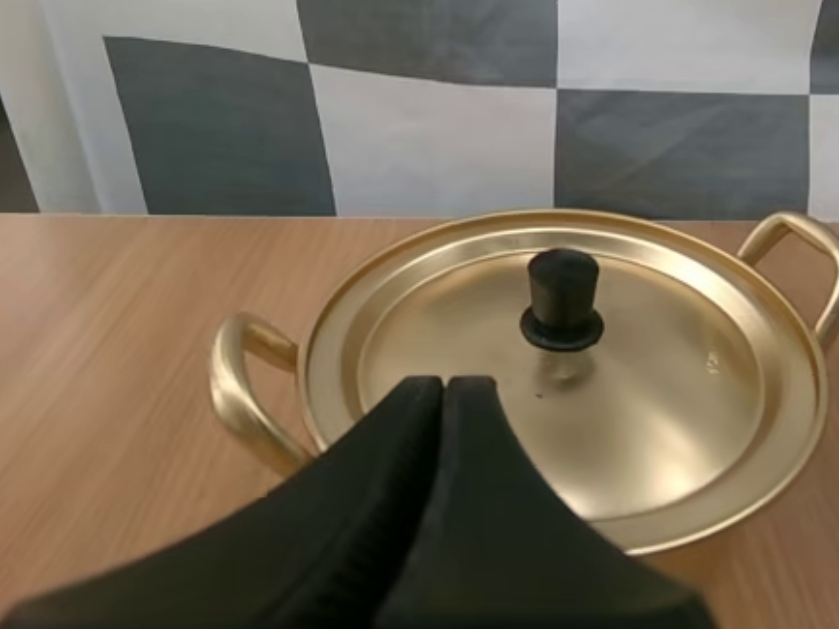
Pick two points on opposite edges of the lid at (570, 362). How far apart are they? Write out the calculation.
Real span ~ 15.8 cm
Edge pixels: (346, 285), (813, 446)
Span in the image = sqrt((813 - 346)**2 + (446 - 285)**2) = 494 px
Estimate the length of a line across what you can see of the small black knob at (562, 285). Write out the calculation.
Real span ~ 3.4 cm
Edge pixels: (562, 248), (562, 351)
Span in the image = 351 - 248 = 103 px
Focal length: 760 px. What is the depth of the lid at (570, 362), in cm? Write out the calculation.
Distance from the camera = focal length * real span / span in the image = 760 * 15.8 / 494 = 24.3 cm
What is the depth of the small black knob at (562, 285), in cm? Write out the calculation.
Distance from the camera = focal length * real span / span in the image = 760 * 3.4 / 103 = 25.1 cm
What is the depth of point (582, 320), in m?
0.25
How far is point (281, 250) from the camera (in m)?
0.43
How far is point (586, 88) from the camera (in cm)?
44.8
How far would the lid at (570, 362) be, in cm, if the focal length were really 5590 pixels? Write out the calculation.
Distance from the camera = focal length * real span / span in the image = 5590 * 15.8 / 494 = 178.8 cm
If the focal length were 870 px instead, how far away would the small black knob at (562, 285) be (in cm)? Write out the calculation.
Distance from the camera = focal length * real span / span in the image = 870 * 3.4 / 103 = 28.7 cm
